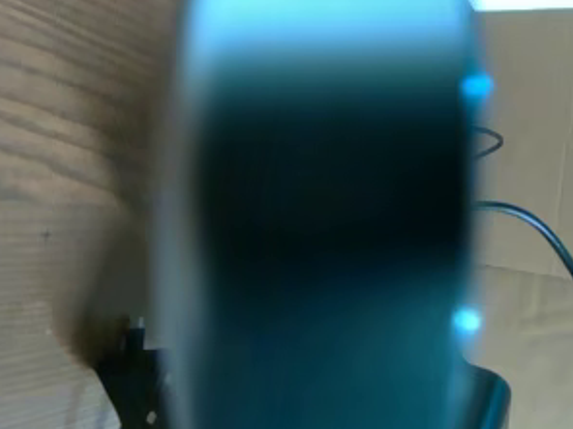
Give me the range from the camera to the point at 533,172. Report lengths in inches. 37.5 inches
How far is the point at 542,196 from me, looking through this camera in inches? 37.2 inches
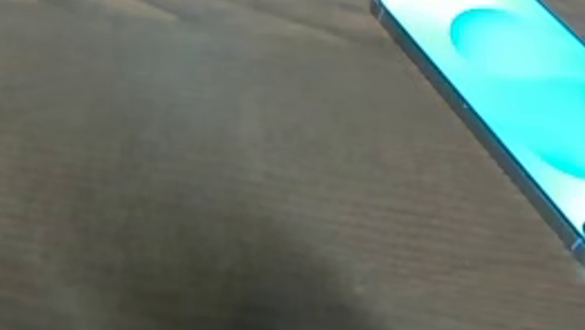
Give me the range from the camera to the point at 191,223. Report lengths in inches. 9.7 inches
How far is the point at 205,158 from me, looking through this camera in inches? 10.4 inches
